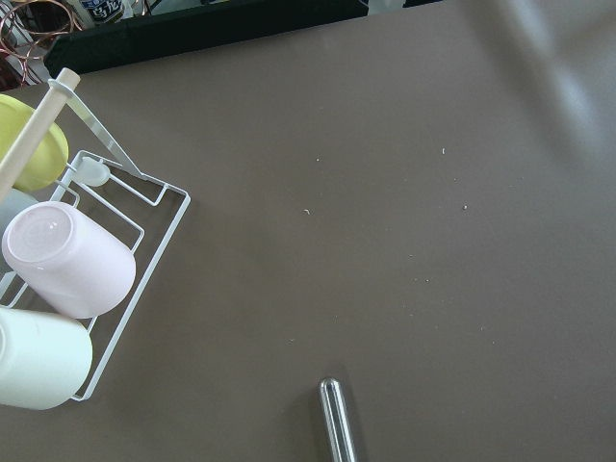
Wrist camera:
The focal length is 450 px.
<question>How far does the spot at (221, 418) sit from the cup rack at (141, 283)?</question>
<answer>Around 15.7 cm</answer>
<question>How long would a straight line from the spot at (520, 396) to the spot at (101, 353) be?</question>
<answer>Around 42.2 cm</answer>
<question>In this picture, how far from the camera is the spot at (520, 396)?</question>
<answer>Around 45.1 cm</answer>
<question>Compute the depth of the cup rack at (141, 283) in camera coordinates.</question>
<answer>Around 46.1 cm</answer>
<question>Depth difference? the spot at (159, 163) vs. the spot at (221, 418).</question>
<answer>Around 7.2 cm</answer>
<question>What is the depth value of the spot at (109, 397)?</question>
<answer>Around 43.7 cm</answer>
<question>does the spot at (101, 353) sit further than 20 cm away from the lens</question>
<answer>Yes</answer>
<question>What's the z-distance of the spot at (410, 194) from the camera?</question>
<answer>Around 50.8 cm</answer>
